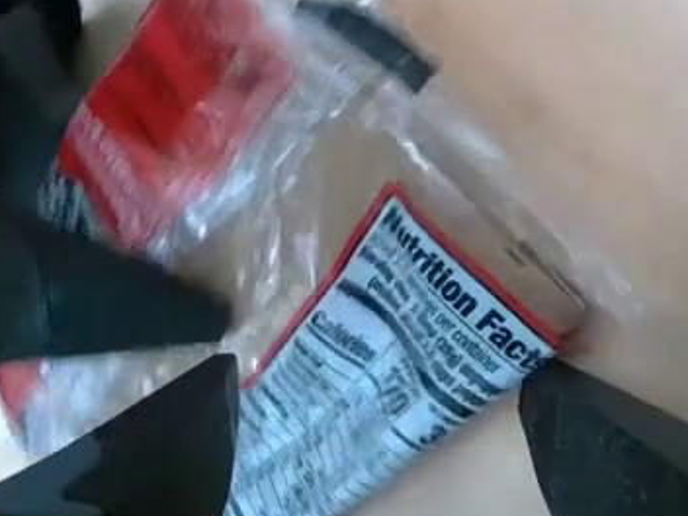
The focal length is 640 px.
Work out whether the spot at pixel (196, 258) or the spot at pixel (427, 362) is the more distant one.
[1] the spot at pixel (196, 258) [2] the spot at pixel (427, 362)

1

How far is the spot at pixel (487, 415) from me, looking through this camera?
[1] 87.1 cm [2] 22.9 cm [3] 44.7 cm [4] 11.8 cm

4

How far does the camera sit from the spot at pixel (413, 71)?
[1] 36.4 cm [2] 62.1 cm [3] 12.5 cm [4] 21.4 cm

3

For the spot at pixel (227, 362) and the spot at pixel (169, 468), how much farther from the camera is the first? Use centimeters.

3.0 cm

How far off is the spot at pixel (532, 319) from whoever took this picture?
[1] 10.1 cm [2] 18.8 cm

1

Please give distance of the spot at pixel (169, 468) from the spot at pixel (532, 319).
[1] 21.0 cm [2] 3.2 cm [3] 11.3 cm [4] 6.0 cm

4

